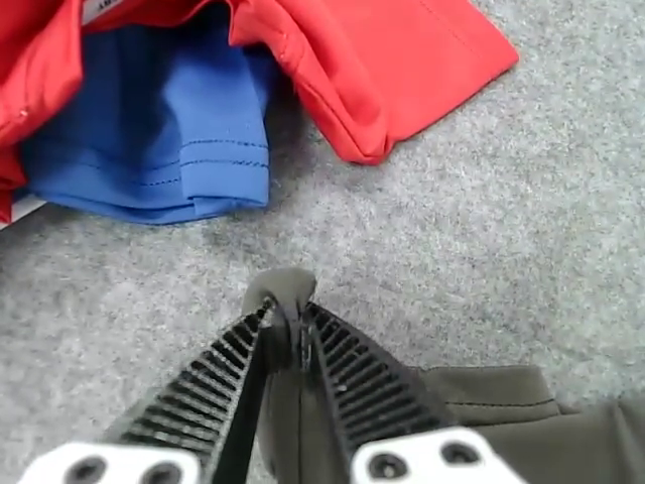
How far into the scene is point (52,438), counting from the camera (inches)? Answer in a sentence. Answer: From the viewpoint of this photo, point (52,438) is 6.0 inches away.
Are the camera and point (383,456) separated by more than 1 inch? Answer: Yes.
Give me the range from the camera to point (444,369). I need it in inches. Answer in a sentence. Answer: Seen from the camera, point (444,369) lies at a depth of 6.6 inches.
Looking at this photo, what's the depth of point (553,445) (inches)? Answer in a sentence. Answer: Along the camera's viewing axis, point (553,445) is 6.1 inches out.
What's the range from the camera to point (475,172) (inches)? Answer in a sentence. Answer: The estimated depth of point (475,172) from the camera is 7.7 inches.
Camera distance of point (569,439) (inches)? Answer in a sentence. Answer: The depth of point (569,439) is 6.1 inches.
